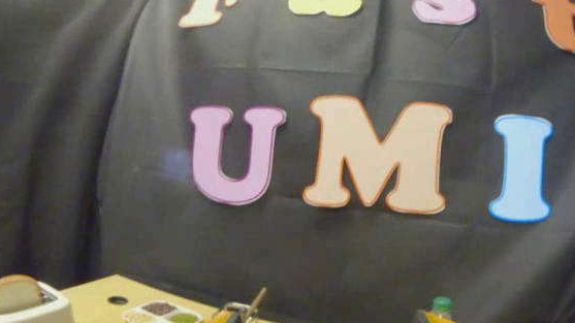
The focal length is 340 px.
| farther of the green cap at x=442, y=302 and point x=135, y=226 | Point x=135, y=226 |
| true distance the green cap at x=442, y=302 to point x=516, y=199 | 0.422 m |
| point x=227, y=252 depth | 0.898 m |
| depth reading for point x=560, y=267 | 0.602 m |
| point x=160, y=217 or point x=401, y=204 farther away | Point x=160, y=217 |
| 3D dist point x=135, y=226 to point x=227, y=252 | 0.336 m |
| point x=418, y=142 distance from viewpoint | 0.768 m |
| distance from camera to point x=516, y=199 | 0.676 m |
